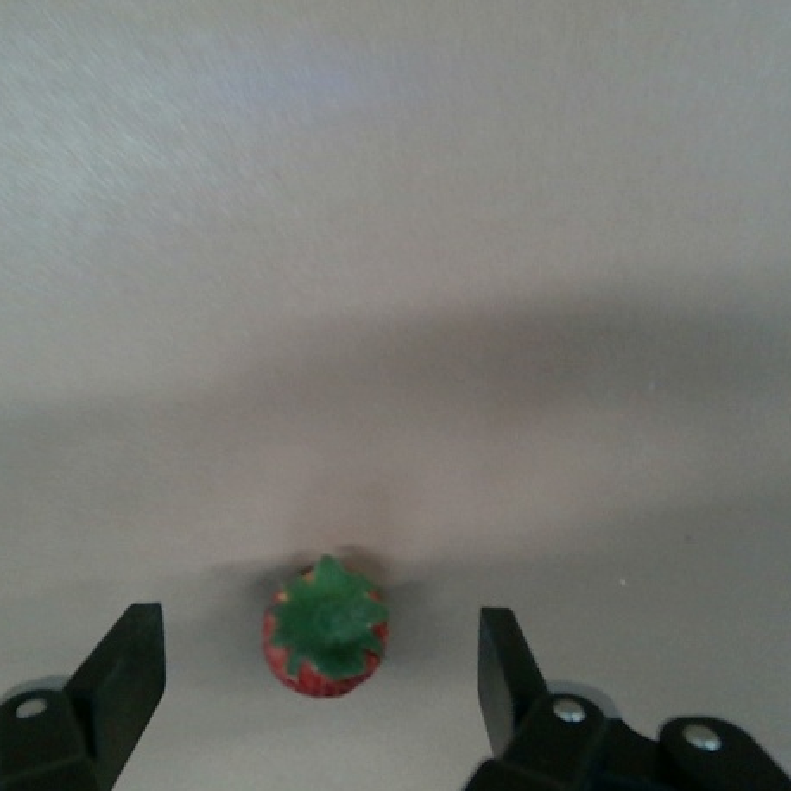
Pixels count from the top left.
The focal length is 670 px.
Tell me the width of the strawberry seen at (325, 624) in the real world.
Around 3.1 centimeters across.

